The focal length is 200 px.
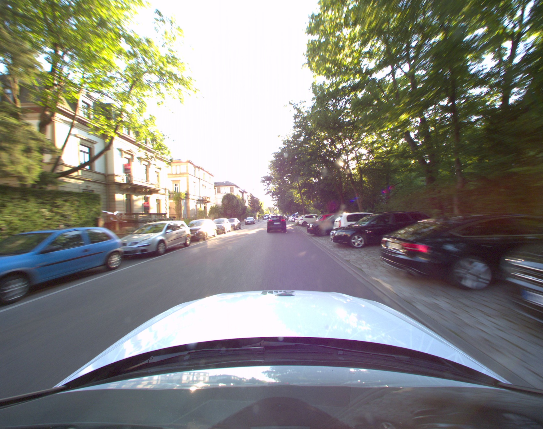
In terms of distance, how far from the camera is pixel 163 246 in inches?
349

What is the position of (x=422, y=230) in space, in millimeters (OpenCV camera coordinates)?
(2979, 348, 4127)

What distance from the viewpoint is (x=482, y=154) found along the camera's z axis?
6655 millimetres

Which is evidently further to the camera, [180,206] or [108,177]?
[180,206]

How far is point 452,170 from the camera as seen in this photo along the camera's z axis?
33.4 feet

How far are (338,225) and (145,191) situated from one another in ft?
81.2

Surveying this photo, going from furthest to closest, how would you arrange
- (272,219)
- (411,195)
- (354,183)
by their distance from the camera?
(354,183) → (272,219) → (411,195)

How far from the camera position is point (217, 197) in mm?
76732

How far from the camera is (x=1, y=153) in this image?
26.1 feet

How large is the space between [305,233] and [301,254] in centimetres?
868

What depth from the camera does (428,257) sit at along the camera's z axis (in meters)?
3.85

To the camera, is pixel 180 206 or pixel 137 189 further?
pixel 180 206

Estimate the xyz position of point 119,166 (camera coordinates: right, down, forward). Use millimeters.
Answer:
(-16159, -4839, 21027)

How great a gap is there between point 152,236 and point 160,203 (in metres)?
24.2

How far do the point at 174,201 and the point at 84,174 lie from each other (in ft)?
63.6

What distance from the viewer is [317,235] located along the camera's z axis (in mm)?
13866

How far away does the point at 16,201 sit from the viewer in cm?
874

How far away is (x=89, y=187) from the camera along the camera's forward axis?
18420 millimetres

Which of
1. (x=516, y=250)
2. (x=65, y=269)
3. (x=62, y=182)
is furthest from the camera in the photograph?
(x=62, y=182)

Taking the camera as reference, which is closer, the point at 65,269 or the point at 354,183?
the point at 65,269

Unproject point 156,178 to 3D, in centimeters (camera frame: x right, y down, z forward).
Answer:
(-1733, -495, 2962)

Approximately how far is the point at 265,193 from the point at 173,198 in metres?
25.0

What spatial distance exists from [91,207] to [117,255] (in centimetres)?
812
